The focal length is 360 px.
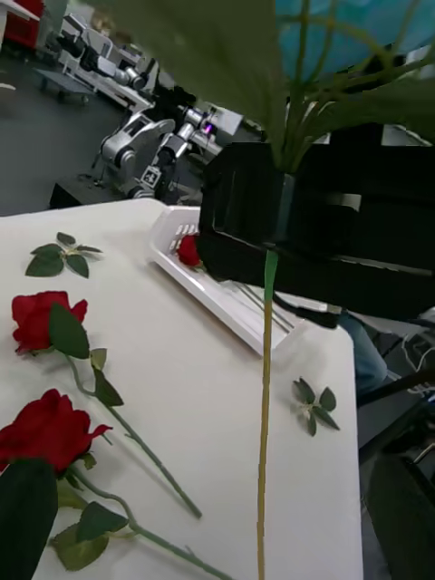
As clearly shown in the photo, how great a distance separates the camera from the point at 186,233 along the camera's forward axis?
818 millimetres

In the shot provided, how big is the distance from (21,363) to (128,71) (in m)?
2.226

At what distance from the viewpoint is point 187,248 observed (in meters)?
0.780

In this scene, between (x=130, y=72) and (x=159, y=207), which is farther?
(x=130, y=72)

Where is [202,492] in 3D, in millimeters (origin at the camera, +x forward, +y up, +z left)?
(391, -224, 14)

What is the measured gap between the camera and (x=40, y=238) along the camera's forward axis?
2.038ft

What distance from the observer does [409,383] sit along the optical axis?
4.109 feet

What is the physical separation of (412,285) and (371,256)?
0.019 meters

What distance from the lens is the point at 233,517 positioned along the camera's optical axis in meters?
0.386

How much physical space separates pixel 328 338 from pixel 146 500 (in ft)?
2.167

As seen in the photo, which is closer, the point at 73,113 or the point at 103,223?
the point at 103,223

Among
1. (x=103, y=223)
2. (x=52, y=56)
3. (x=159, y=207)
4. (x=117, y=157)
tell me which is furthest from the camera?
(x=52, y=56)

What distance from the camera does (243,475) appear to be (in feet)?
1.435

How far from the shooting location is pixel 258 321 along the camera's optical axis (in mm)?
774

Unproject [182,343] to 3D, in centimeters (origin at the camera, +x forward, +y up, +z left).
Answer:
(58.7, -8.7, 5.4)

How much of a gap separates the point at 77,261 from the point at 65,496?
1.330 ft

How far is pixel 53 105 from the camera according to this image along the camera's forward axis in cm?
425.0

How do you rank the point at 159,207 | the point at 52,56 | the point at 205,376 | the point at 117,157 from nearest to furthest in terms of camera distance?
the point at 205,376
the point at 159,207
the point at 117,157
the point at 52,56

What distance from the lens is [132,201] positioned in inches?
38.49

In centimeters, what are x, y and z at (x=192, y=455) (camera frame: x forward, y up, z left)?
(42.3, -19.8, 2.7)

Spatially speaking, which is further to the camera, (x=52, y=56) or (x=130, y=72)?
(x=52, y=56)

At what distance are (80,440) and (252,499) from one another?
22.4 cm

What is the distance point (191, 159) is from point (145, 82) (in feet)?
4.221
